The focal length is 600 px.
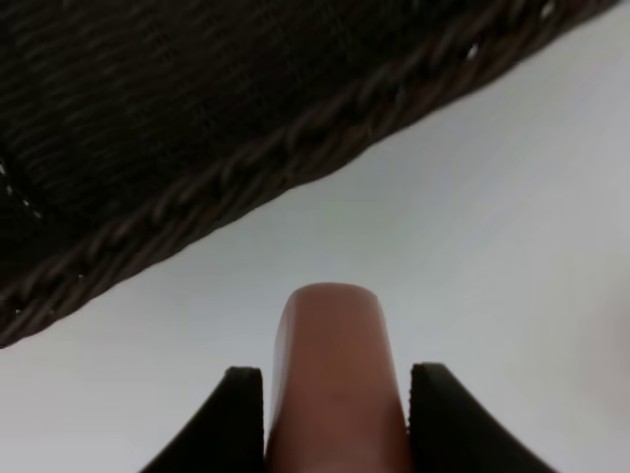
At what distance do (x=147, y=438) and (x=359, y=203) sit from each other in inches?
4.91

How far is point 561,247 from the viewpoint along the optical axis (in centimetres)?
20.9

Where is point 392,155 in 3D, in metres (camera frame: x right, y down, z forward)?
(0.025, -0.029, 0.207)

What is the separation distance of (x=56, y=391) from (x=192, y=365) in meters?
0.06

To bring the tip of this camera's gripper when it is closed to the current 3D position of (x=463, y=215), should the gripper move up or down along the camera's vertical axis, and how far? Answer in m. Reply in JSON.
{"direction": "up", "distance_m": 0.039}

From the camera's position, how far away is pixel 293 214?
0.702ft

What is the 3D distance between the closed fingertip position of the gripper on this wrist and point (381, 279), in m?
0.10

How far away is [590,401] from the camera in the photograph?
22.0 centimetres

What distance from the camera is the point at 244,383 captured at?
0.11m

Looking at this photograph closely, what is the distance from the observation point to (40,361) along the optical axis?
234 mm

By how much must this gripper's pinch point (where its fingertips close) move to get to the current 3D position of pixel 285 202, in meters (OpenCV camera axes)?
(-0.016, -0.044, 0.089)

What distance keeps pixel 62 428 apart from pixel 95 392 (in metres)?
0.02

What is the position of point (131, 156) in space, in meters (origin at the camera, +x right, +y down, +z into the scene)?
(-0.065, -0.029, 0.208)

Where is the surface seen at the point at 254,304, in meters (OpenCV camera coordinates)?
(-0.025, 0.024, 0.222)

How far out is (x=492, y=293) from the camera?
0.704 feet

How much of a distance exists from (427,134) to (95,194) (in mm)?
117

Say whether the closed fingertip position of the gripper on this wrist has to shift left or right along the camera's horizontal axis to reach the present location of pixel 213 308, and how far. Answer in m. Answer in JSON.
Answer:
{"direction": "left", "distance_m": 0.044}

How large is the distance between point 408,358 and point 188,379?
0.08 m

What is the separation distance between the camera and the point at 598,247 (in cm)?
20.8

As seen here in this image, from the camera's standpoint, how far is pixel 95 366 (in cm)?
23.3

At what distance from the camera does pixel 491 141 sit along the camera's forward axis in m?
0.20

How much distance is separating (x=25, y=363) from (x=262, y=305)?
0.10 metres
